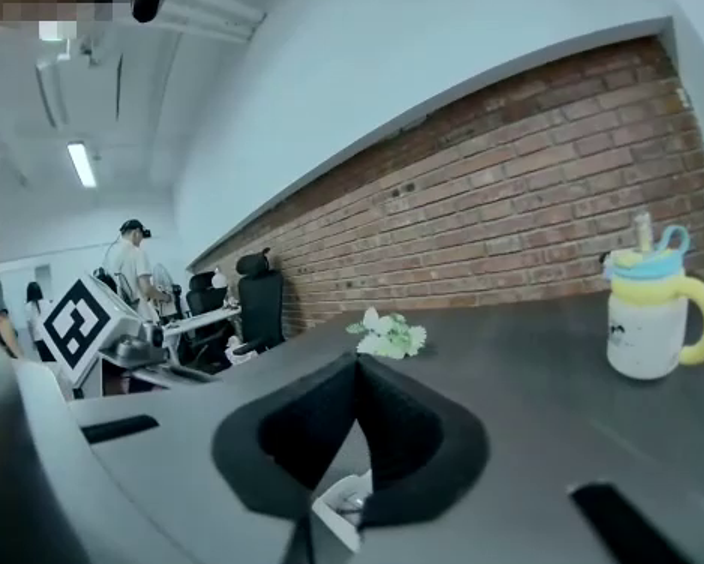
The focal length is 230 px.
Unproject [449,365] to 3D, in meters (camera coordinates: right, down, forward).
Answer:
(0.185, 0.164, 0.413)

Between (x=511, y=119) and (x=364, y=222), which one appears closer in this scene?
(x=511, y=119)

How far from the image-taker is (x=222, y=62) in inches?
51.04

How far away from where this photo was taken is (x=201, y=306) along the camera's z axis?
1965 mm

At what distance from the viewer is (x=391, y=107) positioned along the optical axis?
625 millimetres

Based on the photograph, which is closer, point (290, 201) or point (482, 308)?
point (482, 308)

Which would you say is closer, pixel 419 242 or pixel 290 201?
pixel 419 242

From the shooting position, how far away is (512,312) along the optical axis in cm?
51.5

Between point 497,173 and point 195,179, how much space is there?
2.92 m

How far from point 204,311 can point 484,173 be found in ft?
7.77

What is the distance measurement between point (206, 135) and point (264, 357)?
2.31 metres

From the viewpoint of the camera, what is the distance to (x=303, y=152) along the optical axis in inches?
37.38

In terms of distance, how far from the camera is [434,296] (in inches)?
33.97

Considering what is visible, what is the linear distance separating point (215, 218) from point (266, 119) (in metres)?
1.22

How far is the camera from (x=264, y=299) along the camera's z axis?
1422 mm

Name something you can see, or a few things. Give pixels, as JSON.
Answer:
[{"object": "case", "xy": [341, 498]}]

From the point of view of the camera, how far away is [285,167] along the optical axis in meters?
1.06

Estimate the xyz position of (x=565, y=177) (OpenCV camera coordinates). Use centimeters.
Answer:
(62.4, -28.0, 46.4)
